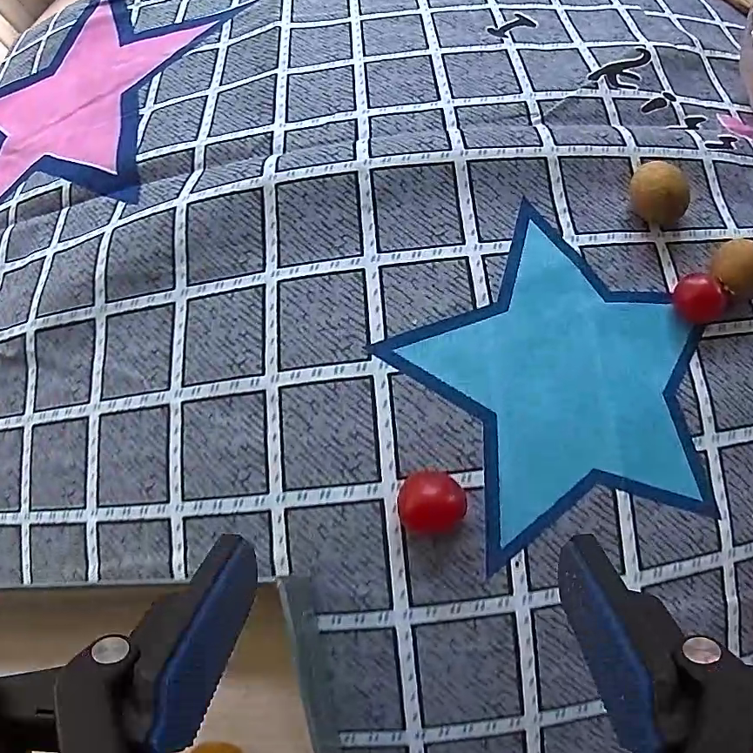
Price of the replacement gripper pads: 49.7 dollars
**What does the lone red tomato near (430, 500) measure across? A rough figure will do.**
2 cm

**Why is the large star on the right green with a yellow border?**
It isn't; that star is light blue with a dark blue border.

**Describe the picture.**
A gripper hovers over a grey checked cloth with pink and blue stars, where small red and brown round objects lie near a container at the lower left.

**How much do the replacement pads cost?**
49.7 dollars

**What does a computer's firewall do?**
Filters network traffic

